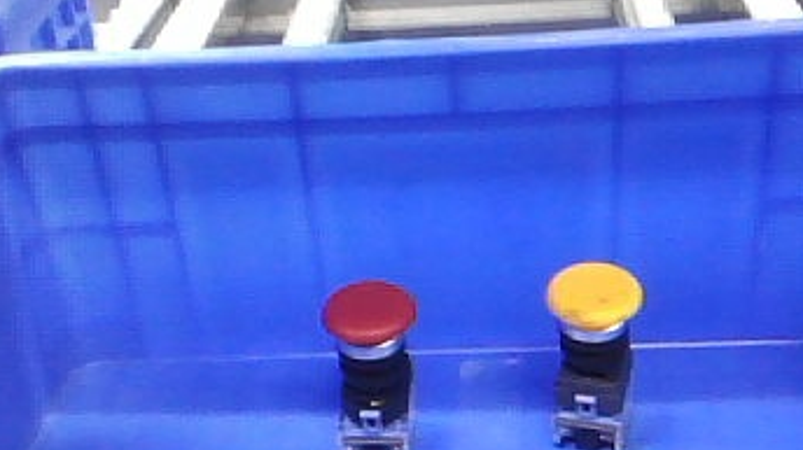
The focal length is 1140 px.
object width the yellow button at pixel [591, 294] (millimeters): 37
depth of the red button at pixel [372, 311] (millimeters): 457
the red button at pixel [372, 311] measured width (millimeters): 37
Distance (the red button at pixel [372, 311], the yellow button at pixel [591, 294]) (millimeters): 88
